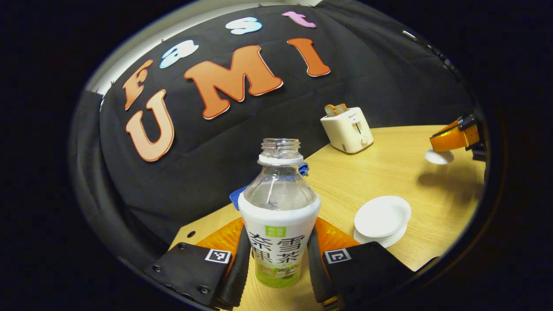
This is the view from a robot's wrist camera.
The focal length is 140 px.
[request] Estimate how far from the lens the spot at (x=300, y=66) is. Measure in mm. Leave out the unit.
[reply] 561
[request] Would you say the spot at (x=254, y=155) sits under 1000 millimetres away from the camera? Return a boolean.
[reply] True
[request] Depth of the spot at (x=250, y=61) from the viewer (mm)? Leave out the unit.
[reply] 495
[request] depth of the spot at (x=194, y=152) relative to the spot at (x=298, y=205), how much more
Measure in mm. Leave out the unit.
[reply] 430
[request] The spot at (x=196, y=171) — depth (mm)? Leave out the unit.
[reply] 525
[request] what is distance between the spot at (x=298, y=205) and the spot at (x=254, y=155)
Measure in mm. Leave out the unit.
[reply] 518
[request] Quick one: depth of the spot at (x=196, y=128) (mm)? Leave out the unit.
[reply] 501
